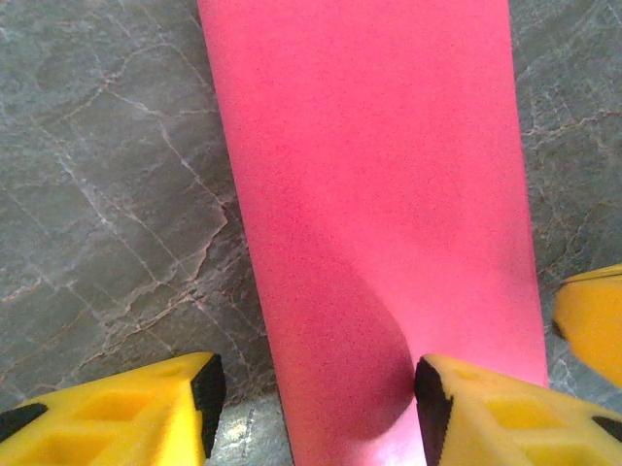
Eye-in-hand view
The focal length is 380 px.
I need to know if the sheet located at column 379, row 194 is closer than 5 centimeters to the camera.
No.
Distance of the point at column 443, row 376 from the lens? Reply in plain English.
The z-distance from the camera to the point at column 443, row 376 is 7.7 centimeters.
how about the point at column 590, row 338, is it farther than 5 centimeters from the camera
Yes.
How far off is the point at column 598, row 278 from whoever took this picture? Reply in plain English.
From the viewpoint of this photo, the point at column 598, row 278 is 9.0 centimeters away.
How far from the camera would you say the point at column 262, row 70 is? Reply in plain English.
The point at column 262, row 70 appears at a camera distance of 8.5 centimeters.
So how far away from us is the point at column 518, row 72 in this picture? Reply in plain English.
In this image, the depth of the point at column 518, row 72 is roughly 10.9 centimeters.
